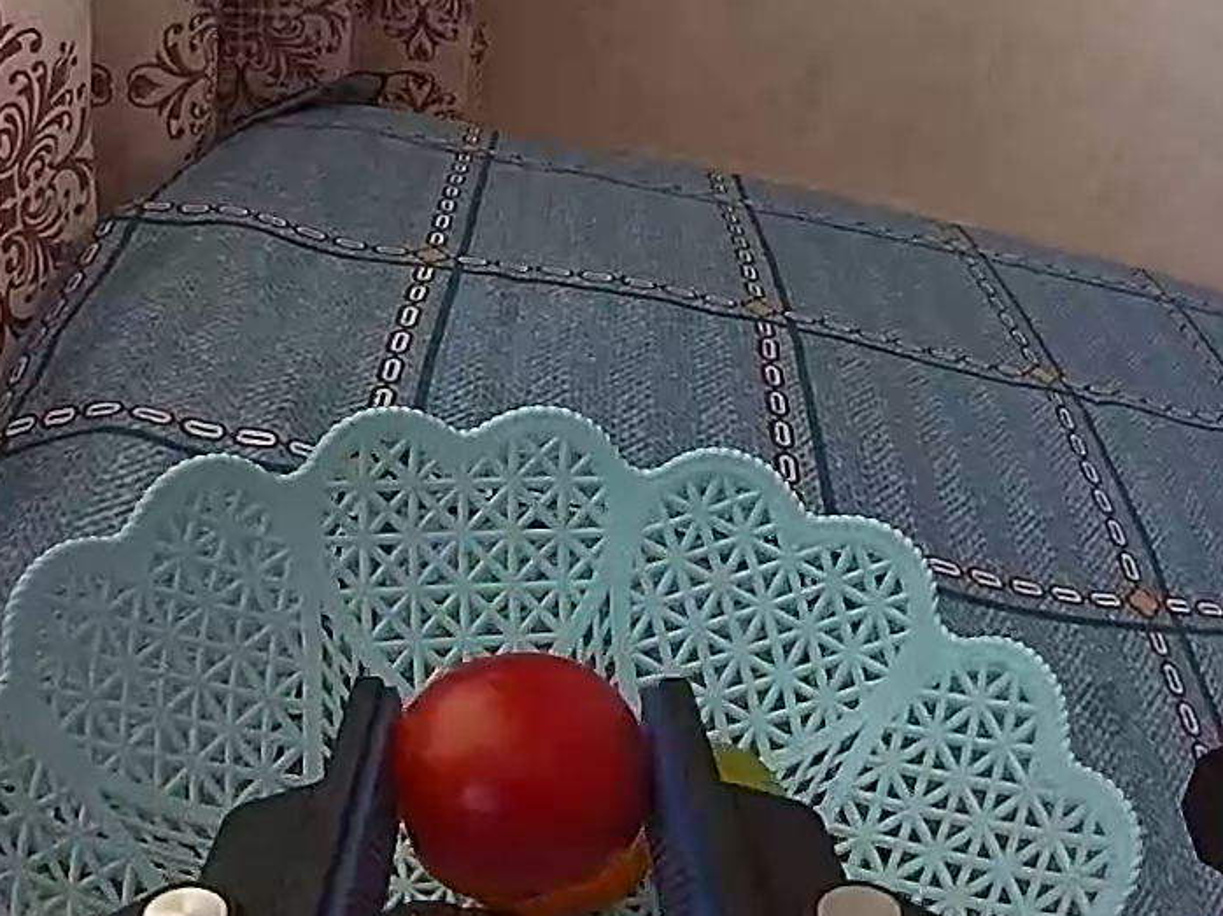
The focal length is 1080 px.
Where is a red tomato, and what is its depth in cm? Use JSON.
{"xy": [521, 753], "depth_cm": 10.4}
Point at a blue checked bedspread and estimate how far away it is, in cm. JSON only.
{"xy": [1143, 477], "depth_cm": 36.0}
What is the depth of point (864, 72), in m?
1.063
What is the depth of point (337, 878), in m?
0.086
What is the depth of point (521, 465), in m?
0.243
